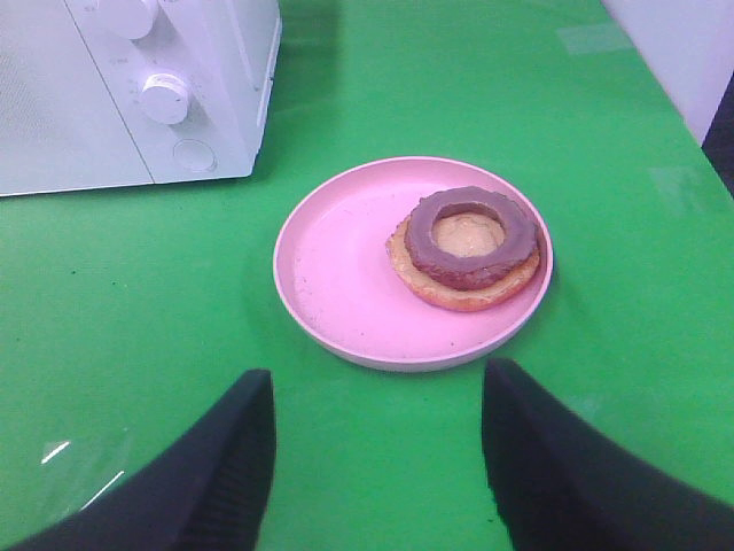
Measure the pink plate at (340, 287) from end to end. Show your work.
True span ≈ 21.1 cm
Edges: (274, 264), (552, 264)
Apparent span = 552 − 274 = 278 px
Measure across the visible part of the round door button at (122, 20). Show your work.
True span ≈ 3.9 cm
Edges: (99, 20), (155, 20)
Apparent span = 155 − 99 = 56 px
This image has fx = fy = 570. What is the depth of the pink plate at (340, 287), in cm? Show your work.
Depth = focal length × true span / apparent span = 570 × 21.1 / 278 = 43.3 cm
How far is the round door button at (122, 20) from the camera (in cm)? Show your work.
Depth = focal length × true span / apparent span = 570 × 3.9 / 56 = 39.7 cm
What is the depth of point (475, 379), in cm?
40.4
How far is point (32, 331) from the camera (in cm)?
46.2
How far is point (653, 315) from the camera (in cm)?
42.6
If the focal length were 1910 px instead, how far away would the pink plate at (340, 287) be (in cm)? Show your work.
Depth = focal length × true span / apparent span = 1910 × 21.1 / 278 = 145.0 cm
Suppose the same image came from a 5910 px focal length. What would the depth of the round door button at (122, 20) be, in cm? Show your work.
Depth = focal length × true span / apparent span = 5910 × 3.9 / 56 = 411.6 cm
